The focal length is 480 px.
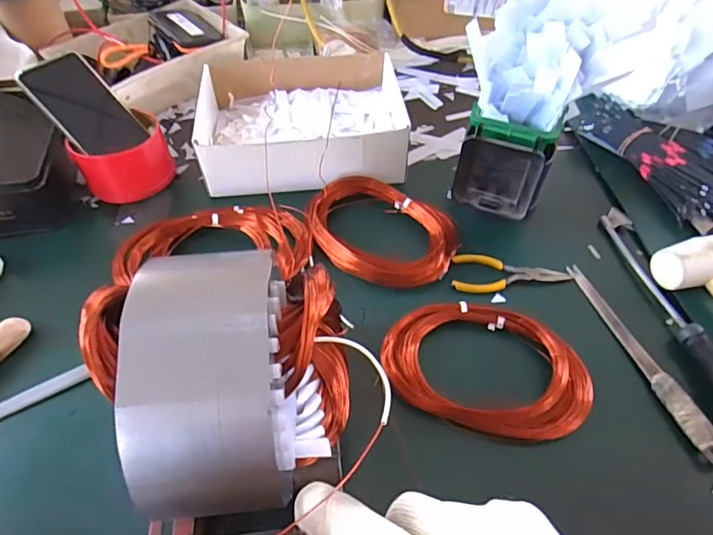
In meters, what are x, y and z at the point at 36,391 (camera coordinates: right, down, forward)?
(-0.288, 0.111, 0.434)

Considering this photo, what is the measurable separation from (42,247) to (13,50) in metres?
0.36

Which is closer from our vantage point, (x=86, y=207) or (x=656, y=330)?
(x=656, y=330)

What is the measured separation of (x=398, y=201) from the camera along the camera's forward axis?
21.76 inches

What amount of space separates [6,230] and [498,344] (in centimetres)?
53.9

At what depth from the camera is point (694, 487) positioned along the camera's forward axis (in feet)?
1.27

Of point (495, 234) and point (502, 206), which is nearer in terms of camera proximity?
point (502, 206)

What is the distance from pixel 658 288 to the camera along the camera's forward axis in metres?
0.49

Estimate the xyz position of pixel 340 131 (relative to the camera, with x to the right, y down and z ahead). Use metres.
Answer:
(-0.020, -0.168, 0.597)

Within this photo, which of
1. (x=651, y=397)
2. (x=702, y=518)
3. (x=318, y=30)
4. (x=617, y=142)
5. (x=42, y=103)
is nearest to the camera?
(x=702, y=518)

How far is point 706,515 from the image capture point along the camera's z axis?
0.38 metres

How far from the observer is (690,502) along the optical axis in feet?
1.26

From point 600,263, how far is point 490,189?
144 millimetres

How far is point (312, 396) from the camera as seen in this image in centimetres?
34.7

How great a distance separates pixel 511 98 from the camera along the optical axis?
0.46 meters

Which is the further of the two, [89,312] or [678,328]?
[678,328]

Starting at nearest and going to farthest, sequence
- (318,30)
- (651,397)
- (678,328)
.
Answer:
(651,397) → (678,328) → (318,30)

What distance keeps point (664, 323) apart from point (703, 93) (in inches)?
12.67

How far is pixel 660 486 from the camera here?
0.39 meters

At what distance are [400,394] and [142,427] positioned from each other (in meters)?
0.24

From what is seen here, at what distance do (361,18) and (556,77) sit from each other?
18.56 inches

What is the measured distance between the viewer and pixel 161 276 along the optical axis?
261 mm

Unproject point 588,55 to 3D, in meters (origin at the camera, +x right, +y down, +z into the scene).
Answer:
(0.208, -0.190, 0.434)
